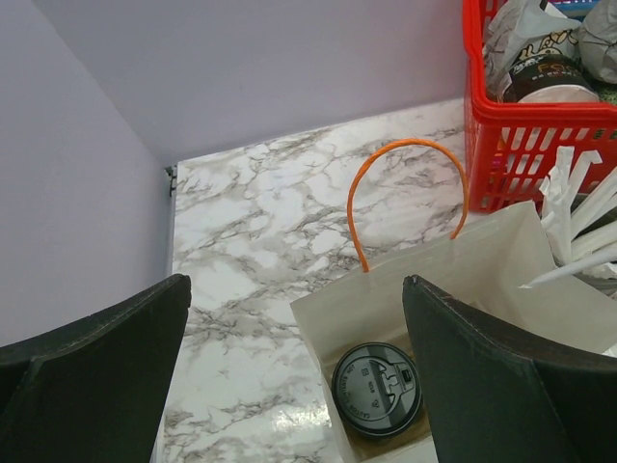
the takeout coffee @ (376, 389) z-depth (cm)	36.4
measured depth of the point at (442, 145) (cm)	67.4
depth at the point at (361, 187) (cm)	65.6
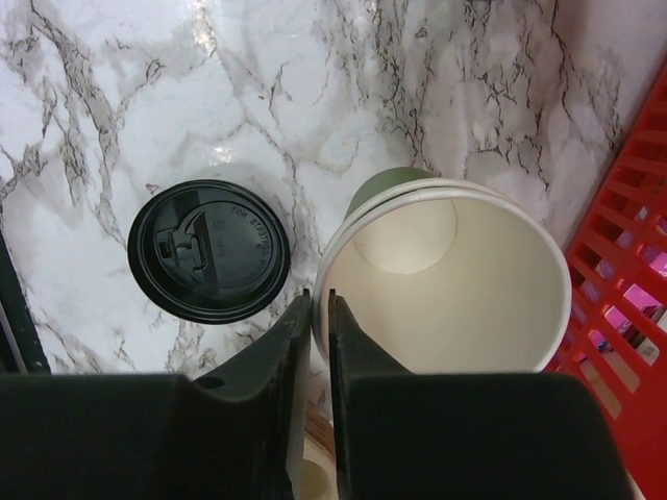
the loose black lid @ (210, 251) z-depth (cm)	25.3
measured depth of the point at (401, 96) (cm)	23.4
depth at the point at (42, 158) (cm)	25.1
